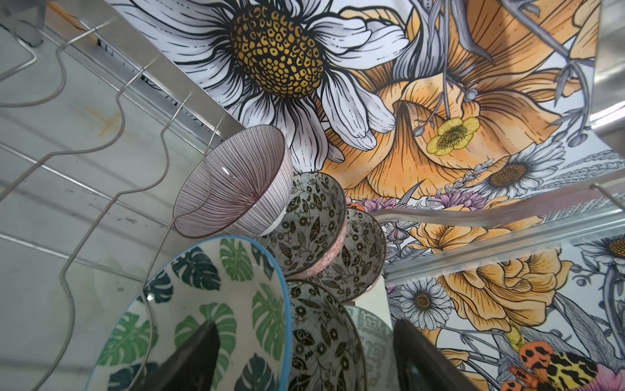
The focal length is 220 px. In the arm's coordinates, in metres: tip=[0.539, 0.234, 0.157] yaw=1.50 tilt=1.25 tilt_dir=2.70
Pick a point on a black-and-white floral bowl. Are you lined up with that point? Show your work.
Black-and-white floral bowl: pixel (325, 338)
Where the gripper would land if it went straight down: (285, 335)
Error right in the picture ≈ 0.092 m
Error up in the picture ≈ 0.011 m
Picture right, in the arm's axes = (cos(yaw), sin(yaw)) = (cos(1.50), sin(1.50)) = (0.071, 0.997)
Picture up, in the arm's axes = (-sin(yaw), cos(yaw)) = (-0.997, 0.071)
Move = error right * picture right + error up * picture up = 0.092 * (0.071, 0.997) + 0.011 * (-0.997, 0.071) = (-0.004, 0.093) m
Goal = tip + move = (0.539, 0.234) + (-0.004, 0.093) = (0.535, 0.327) m
Distance to move = sqrt((-0.004)^2 + 0.093^2) = 0.093 m
Lined up (within 0.02 m)? 0.093 >= 0.02, so no
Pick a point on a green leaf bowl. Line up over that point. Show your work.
Green leaf bowl: pixel (209, 297)
Where the gripper would land if it went straight down: (285, 335)
Error right in the picture ≈ -0.003 m
Error up in the picture ≈ 0.030 m
Picture right, in the arm's axes = (cos(yaw), sin(yaw)) = (cos(1.50), sin(1.50)) = (0.071, 0.997)
Picture up, in the arm's axes = (-sin(yaw), cos(yaw)) = (-0.997, 0.071)
Move = error right * picture right + error up * picture up = -0.003 * (0.071, 0.997) + 0.030 * (-0.997, 0.071) = (-0.030, -0.001) m
Goal = tip + move = (0.539, 0.234) + (-0.030, -0.001) = (0.509, 0.233) m
Distance to move = sqrt((-0.030)^2 + (-0.001)^2) = 0.030 m
Lined up already (within 0.02 m)? 0.030 >= 0.02, so no
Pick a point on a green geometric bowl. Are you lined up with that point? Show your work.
Green geometric bowl: pixel (375, 338)
Where the gripper would land if it went straight down: (285, 335)
Error right in the picture ≈ 0.151 m
Error up in the picture ≈ 0.014 m
Picture right, in the arm's axes = (cos(yaw), sin(yaw)) = (cos(1.50), sin(1.50)) = (0.071, 0.997)
Picture up, in the arm's axes = (-sin(yaw), cos(yaw)) = (-0.997, 0.071)
Move = error right * picture right + error up * picture up = 0.151 * (0.071, 0.997) + 0.014 * (-0.997, 0.071) = (-0.003, 0.152) m
Goal = tip + move = (0.539, 0.234) + (-0.003, 0.152) = (0.536, 0.386) m
Distance to move = sqrt((-0.003)^2 + 0.152^2) = 0.152 m
Lined up (within 0.02 m)? 0.152 >= 0.02, so no
